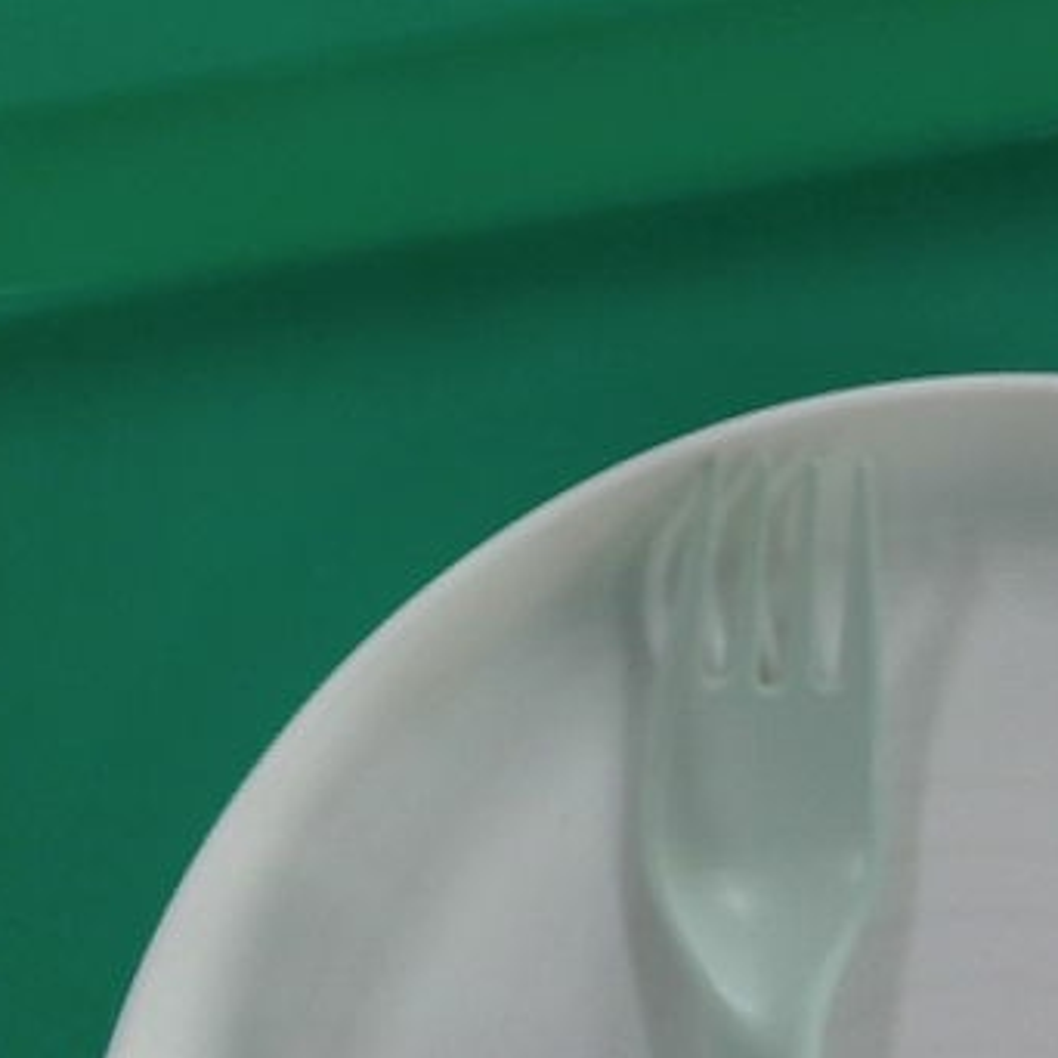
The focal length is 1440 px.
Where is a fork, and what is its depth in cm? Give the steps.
Position in the image: (759, 805)
Edge pixels: (645, 872), (877, 872)
Size in pixels = 877 − 645 = 232 px
Actual size ≈ 2.4 cm
Distance from the camera = focal length × actual size / size in pixels = 1440 × 2.4 / 232 = 14.9 cm
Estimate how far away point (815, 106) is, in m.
0.15
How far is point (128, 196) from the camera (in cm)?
14.5
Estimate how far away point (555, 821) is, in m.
0.15
